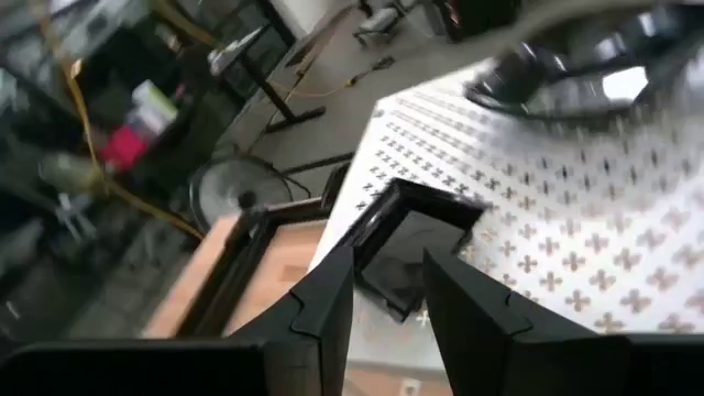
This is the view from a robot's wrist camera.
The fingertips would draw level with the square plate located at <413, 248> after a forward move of 56 mm.
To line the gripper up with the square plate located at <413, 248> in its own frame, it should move 16 mm to the right and 27 mm down.
